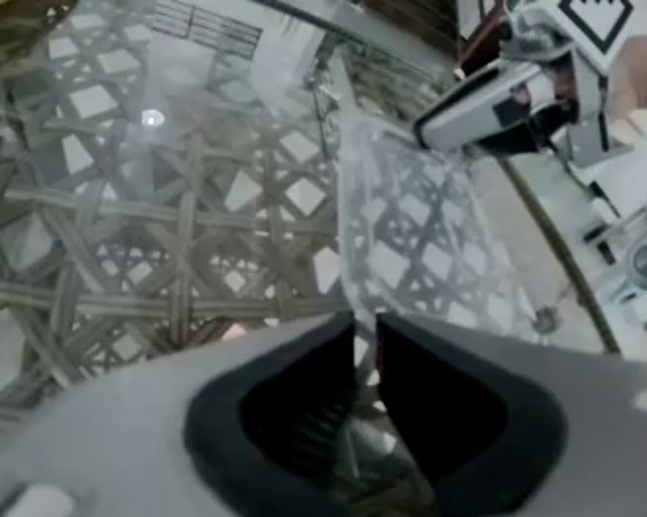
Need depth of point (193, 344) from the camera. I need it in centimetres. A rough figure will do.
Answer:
11 centimetres
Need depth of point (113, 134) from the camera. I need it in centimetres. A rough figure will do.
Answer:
12 centimetres
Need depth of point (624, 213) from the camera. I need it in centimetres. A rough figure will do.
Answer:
209 centimetres
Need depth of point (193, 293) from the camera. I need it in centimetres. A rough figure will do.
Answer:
11 centimetres
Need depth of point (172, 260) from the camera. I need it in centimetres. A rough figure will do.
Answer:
12 centimetres
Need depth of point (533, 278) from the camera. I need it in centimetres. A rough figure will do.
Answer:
23 centimetres
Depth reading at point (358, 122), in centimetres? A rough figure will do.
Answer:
22 centimetres
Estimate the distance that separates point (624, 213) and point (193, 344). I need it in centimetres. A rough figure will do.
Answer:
357 centimetres
